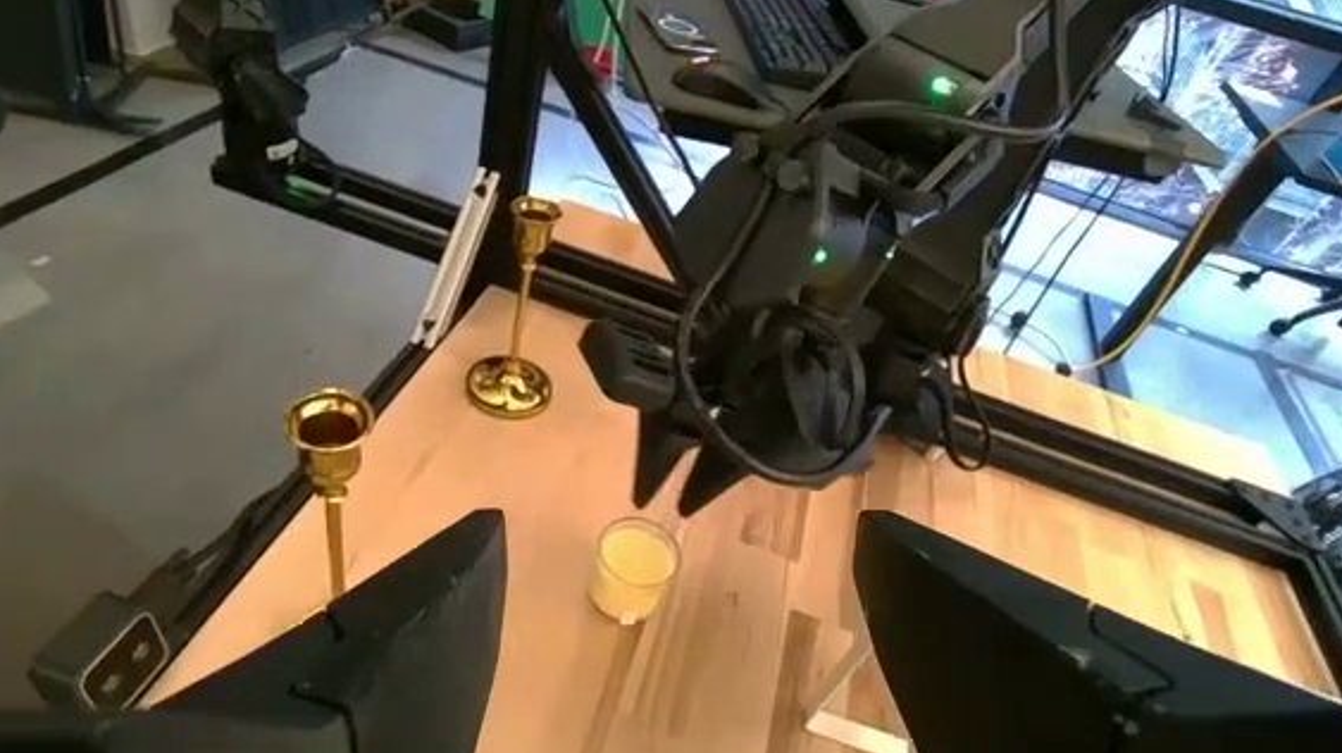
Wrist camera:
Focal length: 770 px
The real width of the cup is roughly 47 mm.
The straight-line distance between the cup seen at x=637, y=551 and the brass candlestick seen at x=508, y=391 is 185 mm.
